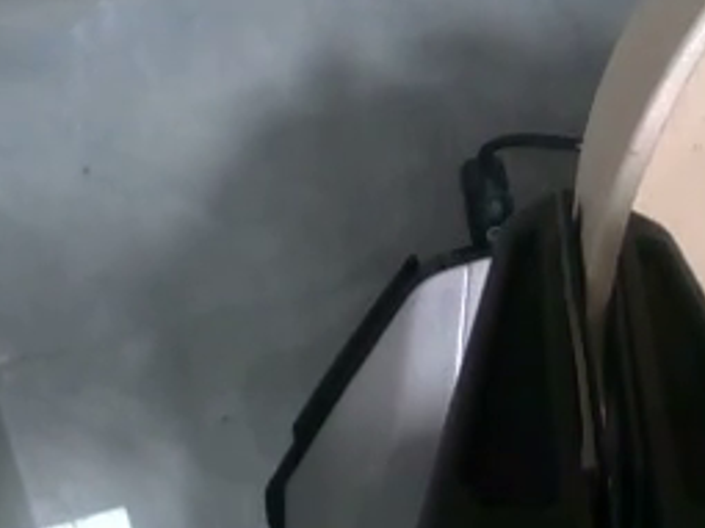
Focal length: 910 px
[request] Can you tell how far the spot at pixel (311,67) is from the camera in millimeters? Just the number.
[reply] 671
[request] Can you tell how far the spot at pixel (175,123) is from the camera in millimeters? Just the number.
[reply] 687
[request] Can you tell how far the spot at pixel (319,324) is from the camera in millimeters? Just the number.
[reply] 708
[request] Can you tell how far the spot at pixel (311,283) is from the camera in millimeters? Just the number.
[reply] 702
[request] Can you tell how far the spot at pixel (438,120) is from the camera in millimeters? Just the number.
[reply] 670
[request] Can you tell how far the spot at pixel (283,194) is from the camera in millimeters? Just the number.
[reply] 691
[request] From where this photo was taken, how far away is the spot at pixel (23,37) in millimeters? Just the number.
[reply] 686
